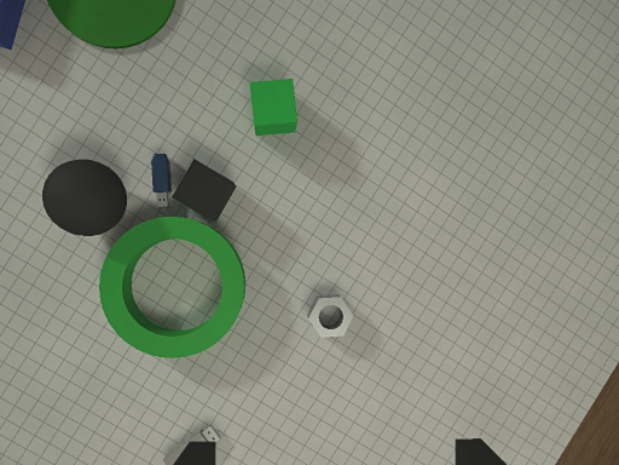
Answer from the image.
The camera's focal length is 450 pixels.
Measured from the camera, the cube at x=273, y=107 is 34.7 cm away.
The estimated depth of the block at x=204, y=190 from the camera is 34.1 cm.
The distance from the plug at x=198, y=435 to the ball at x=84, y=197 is 20.6 cm.
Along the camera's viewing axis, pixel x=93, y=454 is 36.3 cm out.
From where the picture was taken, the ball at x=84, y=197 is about 31.3 cm away.
